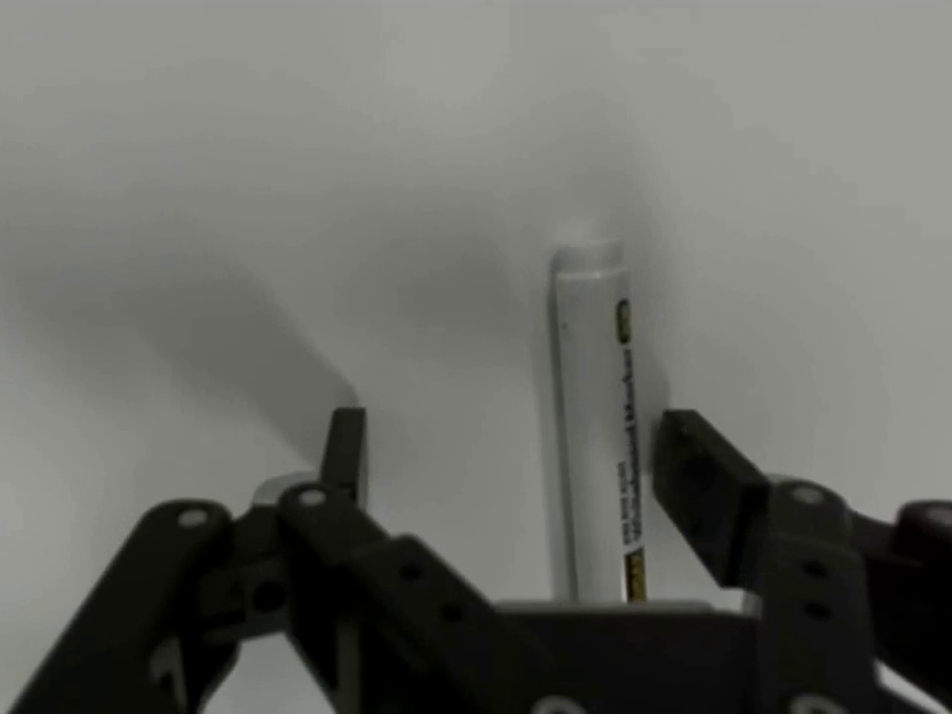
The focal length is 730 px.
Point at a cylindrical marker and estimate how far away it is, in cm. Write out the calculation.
Pixel: (595, 398)
Edge pixels: (558, 417), (635, 412)
Span in pixels = √((635 - 558)² + (417 - 412)²) = 77 px
True span ≈ 1.7 cm
Depth = focal length × true span / span in pixels = 730 × 1.7 / 77 = 16.1 cm
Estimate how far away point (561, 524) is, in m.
0.18
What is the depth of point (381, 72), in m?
0.15
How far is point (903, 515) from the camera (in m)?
0.12
